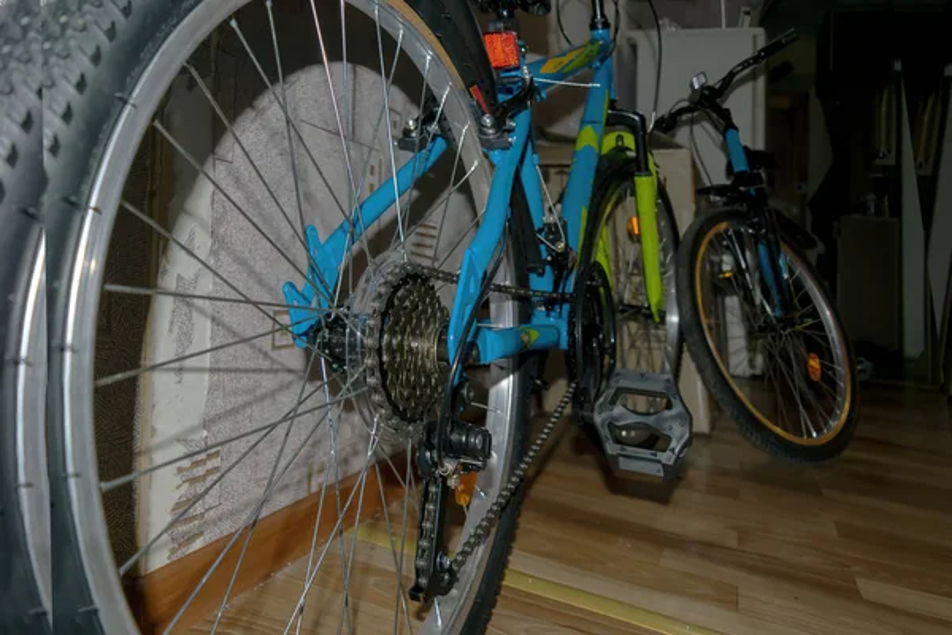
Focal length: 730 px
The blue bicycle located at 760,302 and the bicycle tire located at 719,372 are 0.38 m apart.
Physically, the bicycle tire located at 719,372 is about 0.58 m in length.
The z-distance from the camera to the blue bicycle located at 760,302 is 1.86 m.
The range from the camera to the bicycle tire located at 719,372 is 1.57 m.
